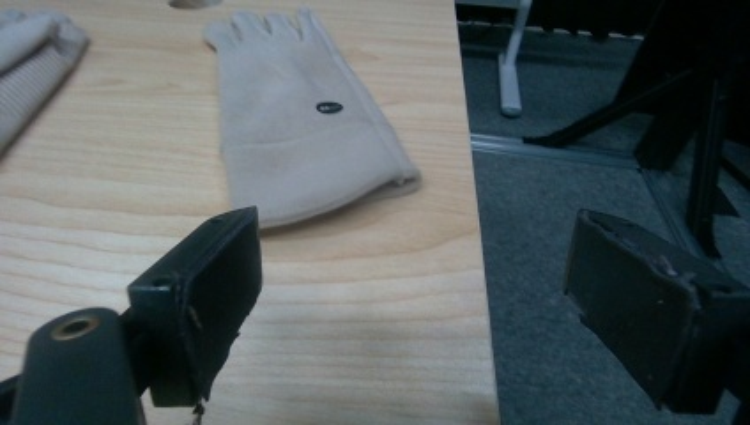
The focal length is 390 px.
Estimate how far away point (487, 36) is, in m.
1.886
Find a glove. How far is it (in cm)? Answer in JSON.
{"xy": [313, 153], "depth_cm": 18.5}
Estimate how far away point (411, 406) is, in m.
0.115
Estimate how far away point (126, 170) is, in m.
0.189
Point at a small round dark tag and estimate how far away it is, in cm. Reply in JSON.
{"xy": [326, 107], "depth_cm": 21.0}
